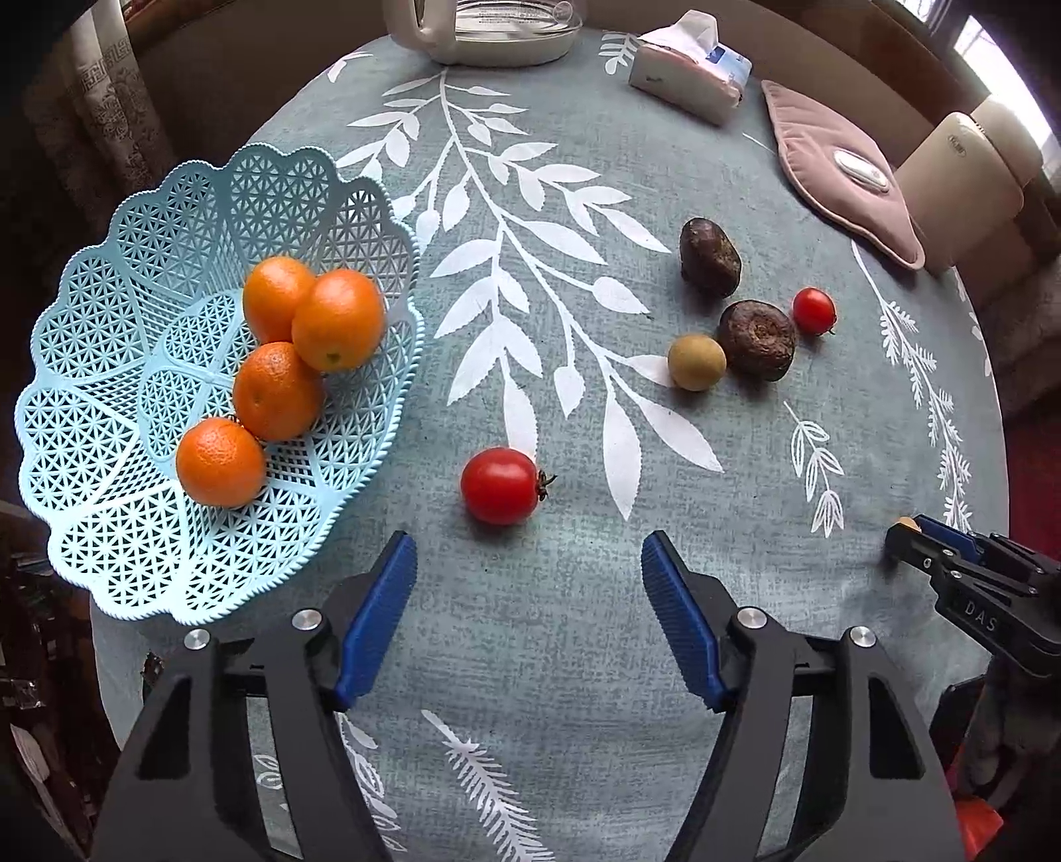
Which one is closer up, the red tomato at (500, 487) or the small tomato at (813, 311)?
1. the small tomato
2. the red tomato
2. the red tomato
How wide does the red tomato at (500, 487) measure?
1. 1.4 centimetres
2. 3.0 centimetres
2. 3.0 centimetres
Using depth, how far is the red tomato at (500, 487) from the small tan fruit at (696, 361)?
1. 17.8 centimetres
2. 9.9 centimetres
2. 9.9 centimetres
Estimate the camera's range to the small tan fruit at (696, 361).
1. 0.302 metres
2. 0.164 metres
2. 0.164 metres
